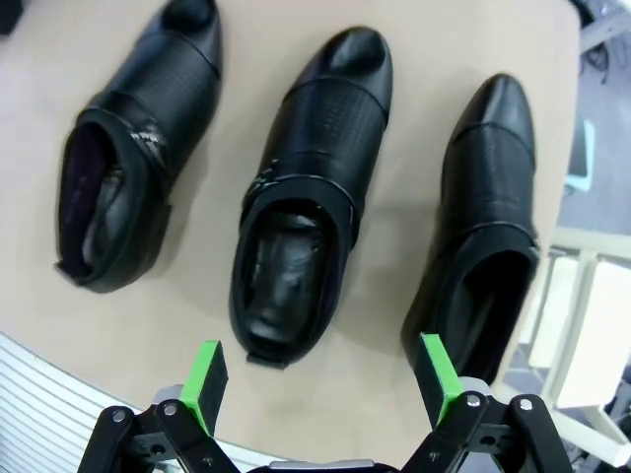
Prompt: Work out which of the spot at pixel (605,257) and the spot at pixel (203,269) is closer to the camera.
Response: the spot at pixel (203,269)

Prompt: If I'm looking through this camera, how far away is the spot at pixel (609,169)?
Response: 1196 mm

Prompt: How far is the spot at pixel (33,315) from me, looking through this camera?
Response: 302 mm

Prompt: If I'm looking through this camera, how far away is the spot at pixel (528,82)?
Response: 291 mm

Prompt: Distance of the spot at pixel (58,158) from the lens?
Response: 291 mm

